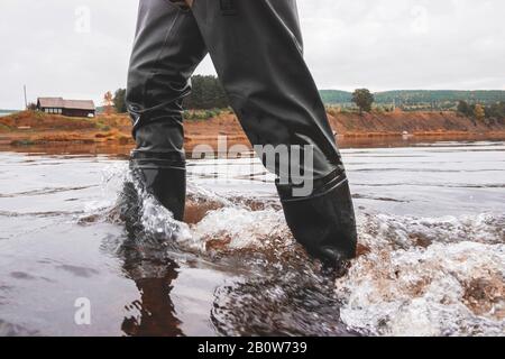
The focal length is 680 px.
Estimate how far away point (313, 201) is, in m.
1.654
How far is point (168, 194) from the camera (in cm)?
170.5
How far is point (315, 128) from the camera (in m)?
1.657
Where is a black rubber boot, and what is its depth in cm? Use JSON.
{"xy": [323, 220], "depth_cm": 165.5}
